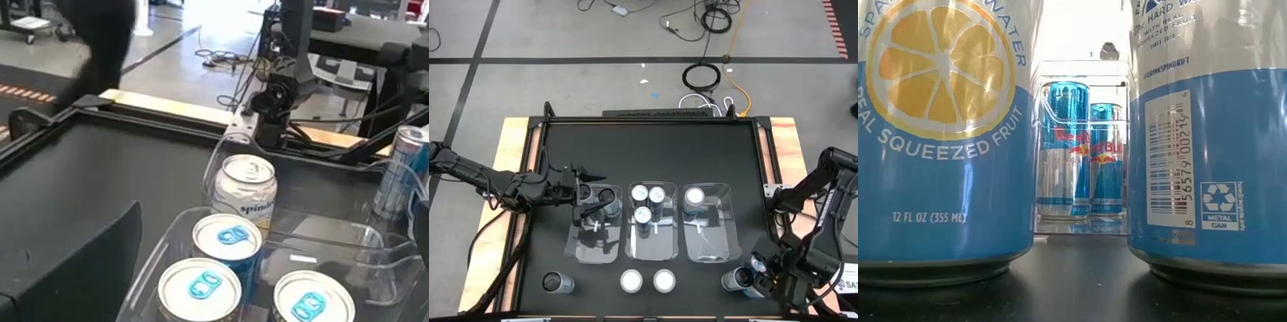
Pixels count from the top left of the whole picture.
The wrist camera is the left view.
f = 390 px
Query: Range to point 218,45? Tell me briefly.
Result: 4.76 meters, roughly.
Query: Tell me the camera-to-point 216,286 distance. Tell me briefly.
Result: I'd estimate 0.25 meters.
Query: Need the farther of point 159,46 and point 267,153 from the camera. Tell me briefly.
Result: It would be point 159,46.
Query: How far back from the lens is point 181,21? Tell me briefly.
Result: Its depth is about 5.58 meters.
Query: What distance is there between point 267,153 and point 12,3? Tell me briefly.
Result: Somewhere around 5.14 meters.
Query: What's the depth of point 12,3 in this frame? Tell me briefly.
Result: It's roughly 4.80 meters from the lens.
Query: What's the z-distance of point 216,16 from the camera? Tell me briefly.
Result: It's 5.30 meters away.
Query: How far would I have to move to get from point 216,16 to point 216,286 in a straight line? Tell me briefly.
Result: It's about 5.45 meters.
